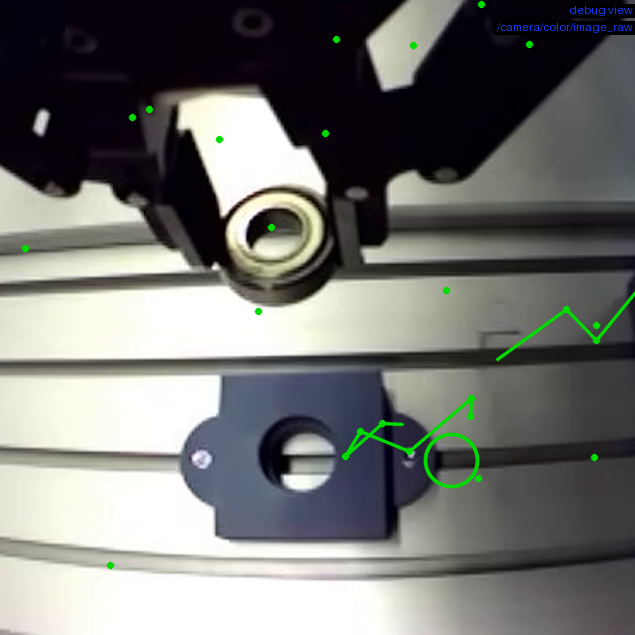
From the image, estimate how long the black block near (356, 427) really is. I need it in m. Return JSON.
{"estimate_m": 0.120}
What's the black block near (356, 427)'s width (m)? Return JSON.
{"estimate_m": 0.074}
